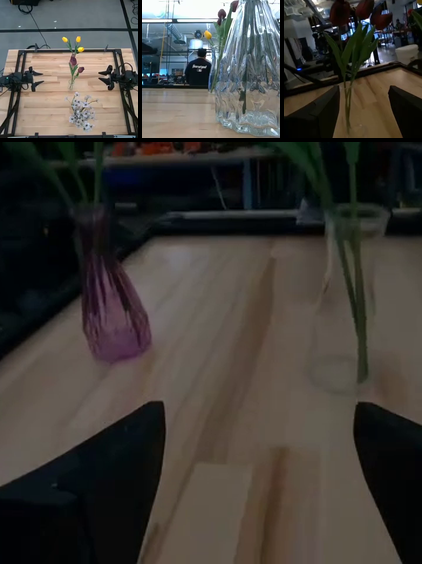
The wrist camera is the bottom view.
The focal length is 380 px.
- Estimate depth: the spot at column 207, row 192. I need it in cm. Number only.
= 324.0
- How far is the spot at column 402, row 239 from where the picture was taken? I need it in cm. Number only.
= 63.1
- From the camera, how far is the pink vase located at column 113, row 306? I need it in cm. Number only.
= 38.7
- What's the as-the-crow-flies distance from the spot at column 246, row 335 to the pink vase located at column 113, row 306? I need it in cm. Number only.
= 14.5
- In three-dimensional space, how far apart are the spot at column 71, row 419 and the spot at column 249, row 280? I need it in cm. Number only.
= 31.8
